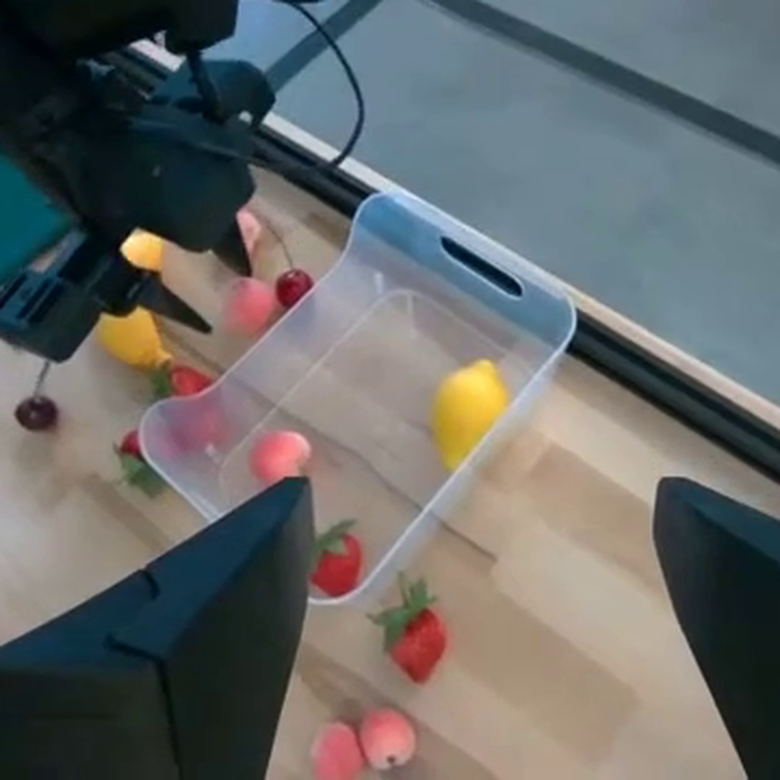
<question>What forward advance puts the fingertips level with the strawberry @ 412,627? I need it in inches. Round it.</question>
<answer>About 7 inches.</answer>
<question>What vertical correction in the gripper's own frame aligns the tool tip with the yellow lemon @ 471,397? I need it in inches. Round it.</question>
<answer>3 inches down.</answer>
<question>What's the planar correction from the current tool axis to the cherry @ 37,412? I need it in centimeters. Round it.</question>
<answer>25 centimeters to the left, 10 centimeters down.</answer>
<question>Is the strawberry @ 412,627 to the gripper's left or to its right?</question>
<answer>Left.</answer>
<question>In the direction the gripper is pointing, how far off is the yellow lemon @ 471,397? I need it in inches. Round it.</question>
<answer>About 10 inches.</answer>
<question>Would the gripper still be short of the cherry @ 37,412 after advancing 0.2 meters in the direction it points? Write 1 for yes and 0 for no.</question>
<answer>1</answer>
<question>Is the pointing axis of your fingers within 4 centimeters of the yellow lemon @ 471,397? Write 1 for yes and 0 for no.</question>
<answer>0</answer>
